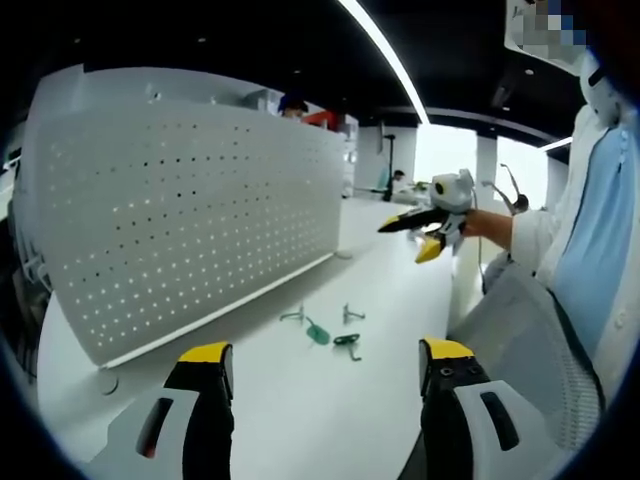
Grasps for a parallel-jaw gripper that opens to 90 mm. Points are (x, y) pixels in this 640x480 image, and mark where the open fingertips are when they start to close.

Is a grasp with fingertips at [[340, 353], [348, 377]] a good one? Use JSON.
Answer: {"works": false, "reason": "misses"}

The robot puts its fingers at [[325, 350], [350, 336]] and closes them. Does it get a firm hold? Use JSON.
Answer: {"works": false, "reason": "slips"}

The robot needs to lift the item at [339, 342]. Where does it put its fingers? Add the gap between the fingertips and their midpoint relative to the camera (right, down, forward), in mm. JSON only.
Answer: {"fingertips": [[322, 345], [369, 337]], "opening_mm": 81, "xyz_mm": [39, 157, 315]}

